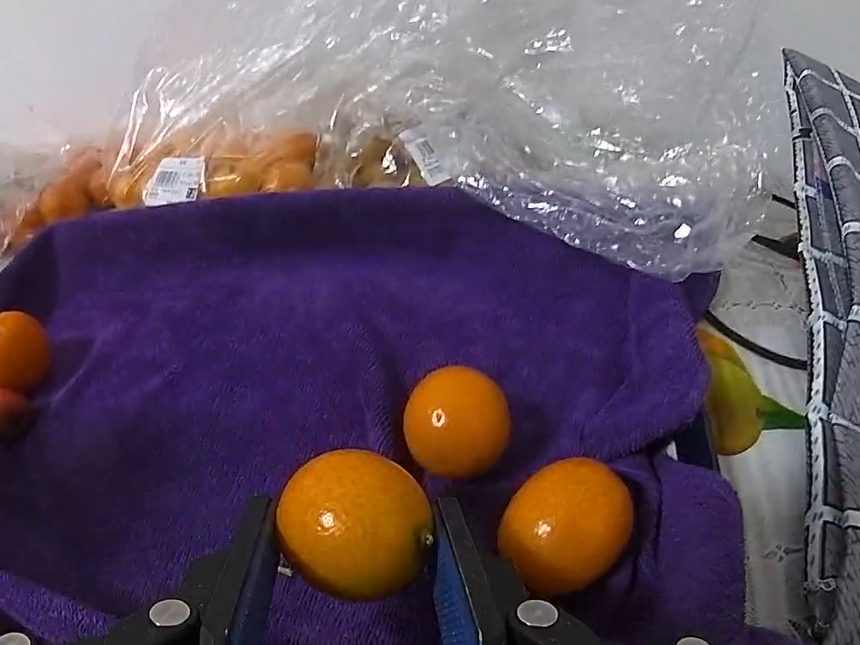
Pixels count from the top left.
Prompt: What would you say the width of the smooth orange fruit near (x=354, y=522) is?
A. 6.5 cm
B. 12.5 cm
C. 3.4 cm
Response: C

